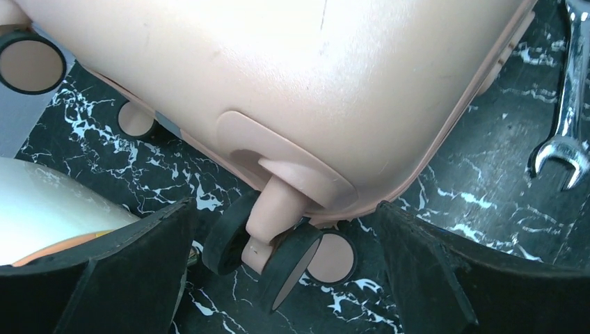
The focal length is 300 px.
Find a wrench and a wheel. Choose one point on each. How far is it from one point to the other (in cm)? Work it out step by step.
Wrench: at (562, 147), depth ~ 29.8 cm
Wheel: at (31, 57), depth ~ 25.8 cm
Offset in the image plane ~ 50.4 cm
Depth offset = 29.8 - 25.8 = 4.0 cm
Total distance = sqrt(offset in the image plane**2 + depth offset**2) = sqrt(50.4**2 + 4.0**2) = 50.6 cm
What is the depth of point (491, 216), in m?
0.304
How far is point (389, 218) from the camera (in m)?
0.129
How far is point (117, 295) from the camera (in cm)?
8.2
